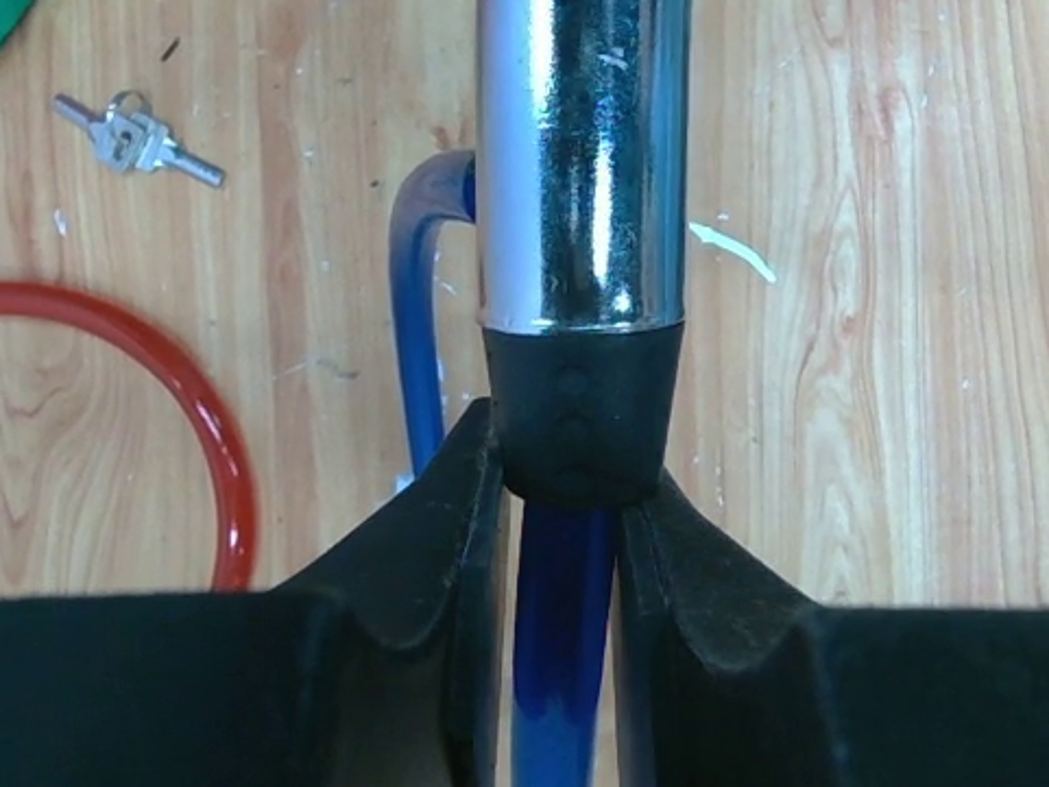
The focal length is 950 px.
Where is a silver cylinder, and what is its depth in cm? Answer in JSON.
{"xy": [583, 14], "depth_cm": 9.6}
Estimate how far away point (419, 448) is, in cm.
30.6
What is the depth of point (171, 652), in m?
0.04
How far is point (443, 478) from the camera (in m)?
0.12
